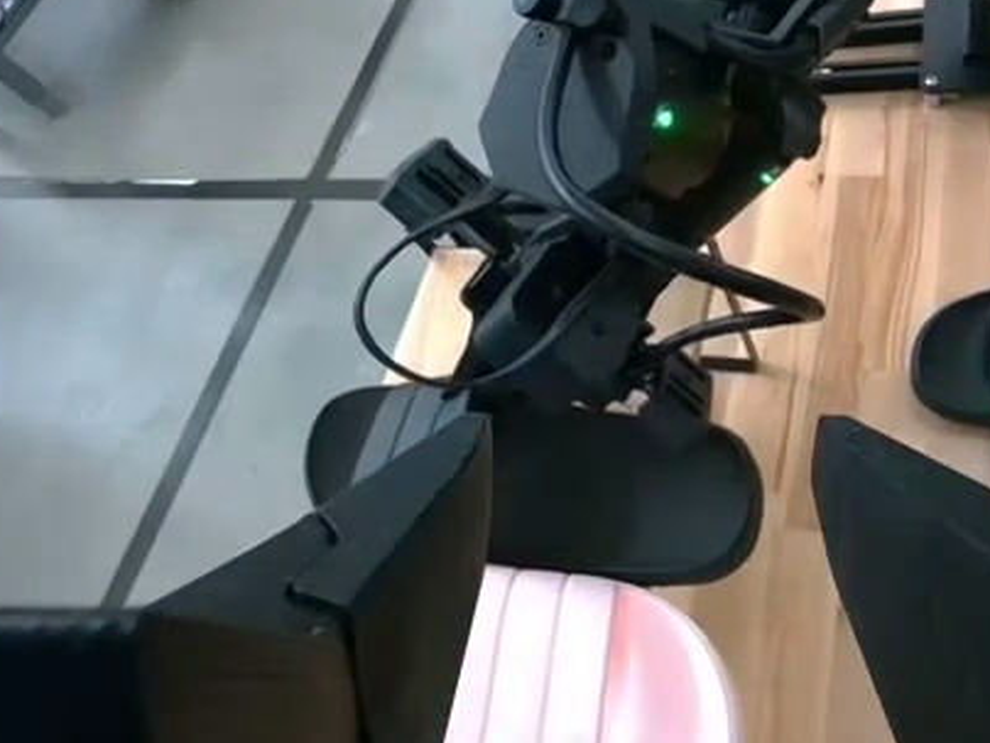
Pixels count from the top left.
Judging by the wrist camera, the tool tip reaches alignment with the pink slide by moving down.
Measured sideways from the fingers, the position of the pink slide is one centimetre to the left.
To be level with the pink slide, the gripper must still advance sixteen centimetres.
